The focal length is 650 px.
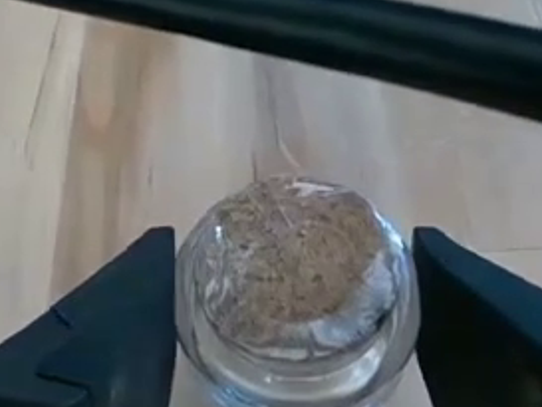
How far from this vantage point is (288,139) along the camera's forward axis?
7.00 inches

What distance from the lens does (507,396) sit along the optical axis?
0.249 ft

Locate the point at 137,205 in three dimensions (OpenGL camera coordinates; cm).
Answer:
(-3.5, 0.0, -16.7)

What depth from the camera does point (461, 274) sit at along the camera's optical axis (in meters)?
0.087

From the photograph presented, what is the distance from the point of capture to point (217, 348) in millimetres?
98

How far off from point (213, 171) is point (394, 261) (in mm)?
82

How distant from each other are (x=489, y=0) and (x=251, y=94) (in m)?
0.085

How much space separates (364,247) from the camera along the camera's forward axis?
100 mm

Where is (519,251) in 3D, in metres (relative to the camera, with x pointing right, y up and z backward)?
(0.061, -0.011, -0.163)

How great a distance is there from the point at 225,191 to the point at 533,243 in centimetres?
7.8

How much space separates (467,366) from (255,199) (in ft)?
0.130

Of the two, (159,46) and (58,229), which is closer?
(58,229)

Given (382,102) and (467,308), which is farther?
(382,102)

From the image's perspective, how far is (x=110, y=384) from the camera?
65 mm

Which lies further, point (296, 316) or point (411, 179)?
point (411, 179)

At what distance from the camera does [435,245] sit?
0.331 feet

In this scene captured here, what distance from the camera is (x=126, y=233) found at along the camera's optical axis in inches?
6.42
